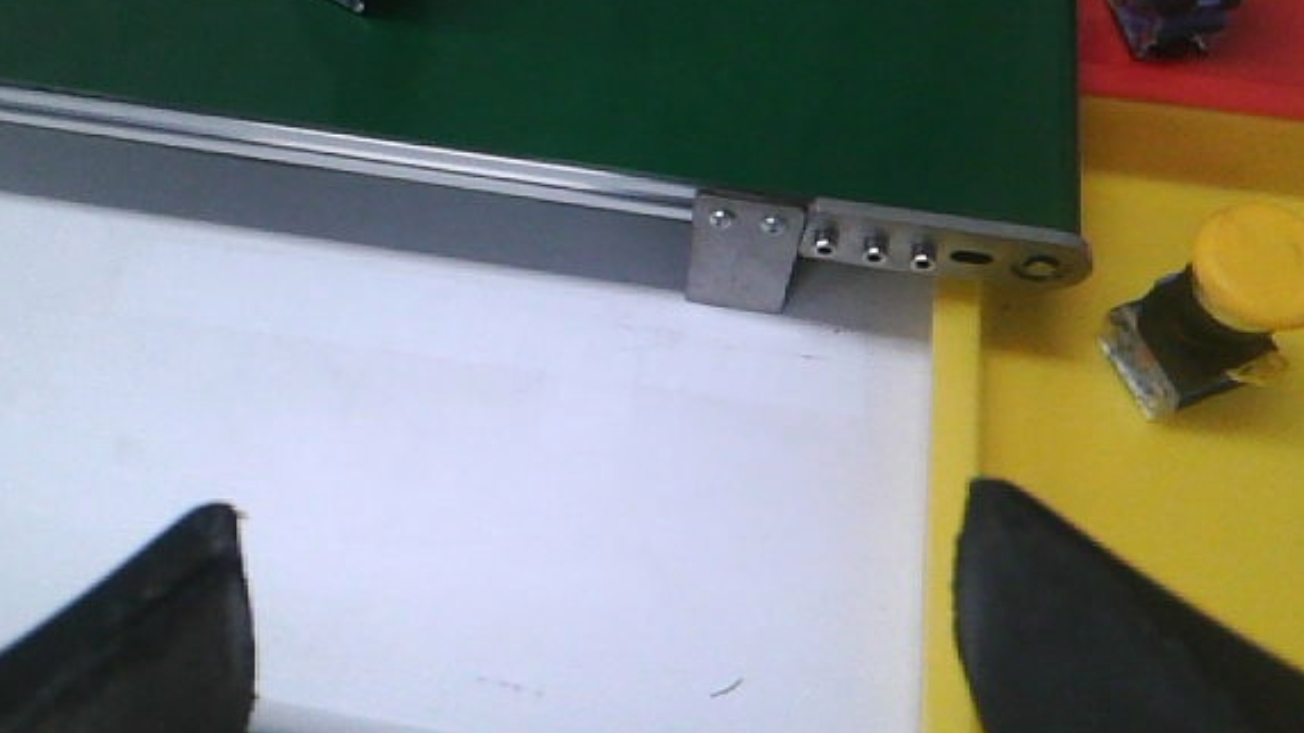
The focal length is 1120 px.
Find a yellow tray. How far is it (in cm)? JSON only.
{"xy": [1209, 497], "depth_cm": 35.3}
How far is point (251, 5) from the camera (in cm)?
36.4
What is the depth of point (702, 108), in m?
0.34
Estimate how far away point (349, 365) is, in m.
0.38
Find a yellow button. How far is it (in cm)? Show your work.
Position in the image: (1261, 258)
Edge pixels: (1260, 203), (1260, 331)
Apparent size = 331 - 203 = 128 px
Actual size ~ 3.7 cm
Depth = focal length * actual size / apparent size = 1120 * 3.7 / 128 = 32.4 cm
